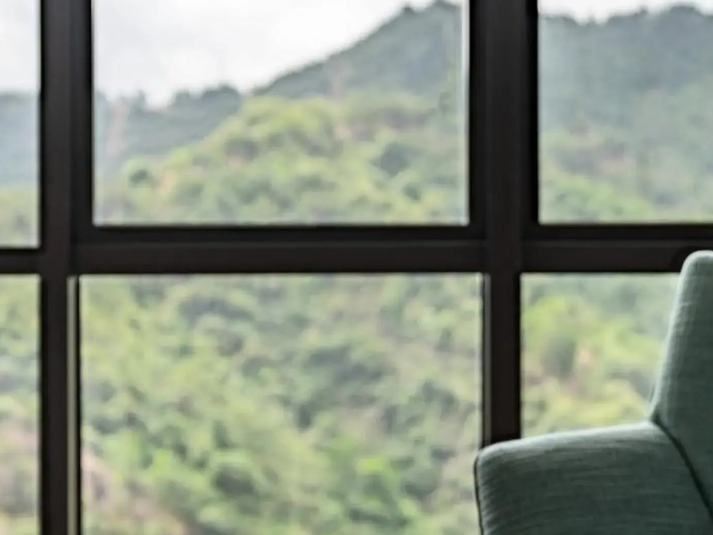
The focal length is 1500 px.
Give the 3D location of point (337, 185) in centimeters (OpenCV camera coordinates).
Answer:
(-4, -19, 344)

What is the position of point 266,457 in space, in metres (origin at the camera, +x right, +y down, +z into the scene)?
(-0.21, 0.44, 3.42)

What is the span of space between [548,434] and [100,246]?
118 centimetres

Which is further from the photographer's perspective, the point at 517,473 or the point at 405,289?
the point at 405,289

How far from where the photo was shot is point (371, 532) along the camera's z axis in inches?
135

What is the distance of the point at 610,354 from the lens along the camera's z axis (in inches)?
134

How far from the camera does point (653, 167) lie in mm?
3409

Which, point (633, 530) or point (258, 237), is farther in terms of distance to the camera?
point (258, 237)

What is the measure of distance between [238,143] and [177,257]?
30 centimetres

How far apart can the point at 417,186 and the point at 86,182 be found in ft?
2.48

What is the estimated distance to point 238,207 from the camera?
11.3 feet

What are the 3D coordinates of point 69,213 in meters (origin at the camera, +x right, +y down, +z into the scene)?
(-0.65, -0.12, 3.39)

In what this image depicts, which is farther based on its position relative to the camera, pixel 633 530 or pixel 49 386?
pixel 49 386

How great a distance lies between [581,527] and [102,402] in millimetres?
1348

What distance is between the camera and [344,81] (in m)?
3.44

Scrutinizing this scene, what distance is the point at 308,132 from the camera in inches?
135

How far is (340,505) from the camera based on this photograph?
3417mm

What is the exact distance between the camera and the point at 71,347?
3.39 metres

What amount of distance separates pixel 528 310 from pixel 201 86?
0.91 m

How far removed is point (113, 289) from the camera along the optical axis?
11.2 feet

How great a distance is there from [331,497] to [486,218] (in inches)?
28.7
